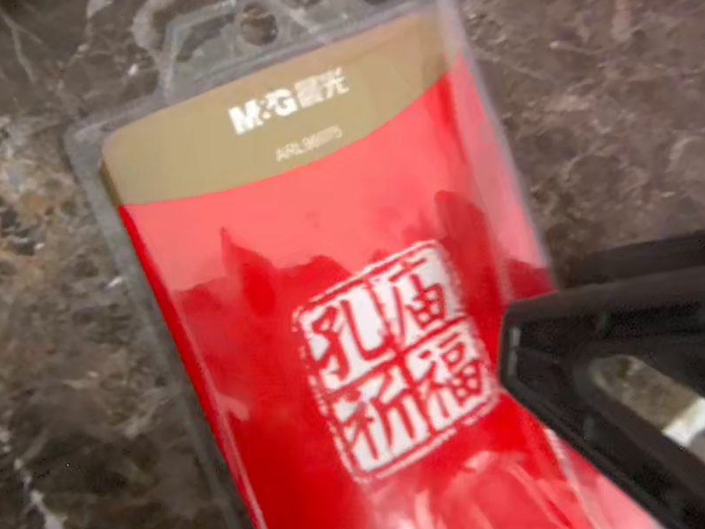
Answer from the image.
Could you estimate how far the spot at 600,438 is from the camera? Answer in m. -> 0.098 meters
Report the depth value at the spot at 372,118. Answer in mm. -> 122 millimeters
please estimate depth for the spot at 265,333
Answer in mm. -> 115 millimeters
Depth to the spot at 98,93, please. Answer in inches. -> 4.6 inches
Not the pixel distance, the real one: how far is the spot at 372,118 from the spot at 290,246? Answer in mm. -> 31 millimeters
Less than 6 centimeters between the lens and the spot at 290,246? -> no
